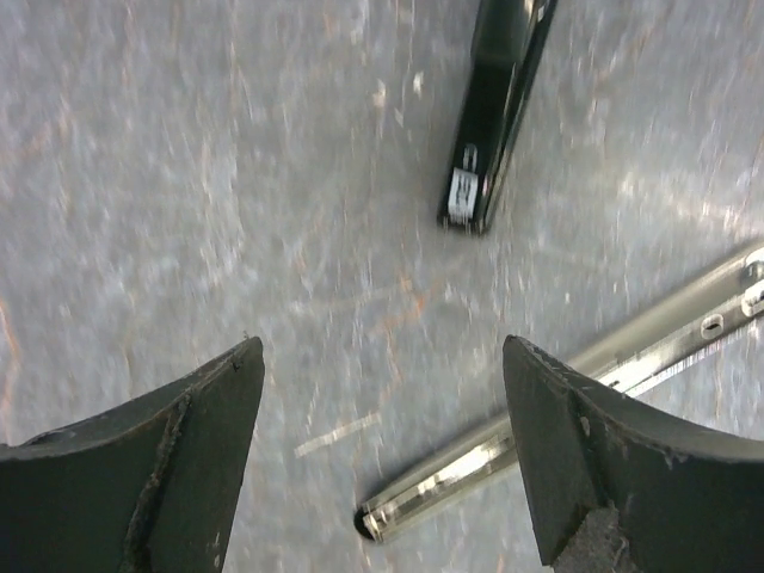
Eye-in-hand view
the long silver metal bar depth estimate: 252 mm
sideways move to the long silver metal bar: Right: 172 mm
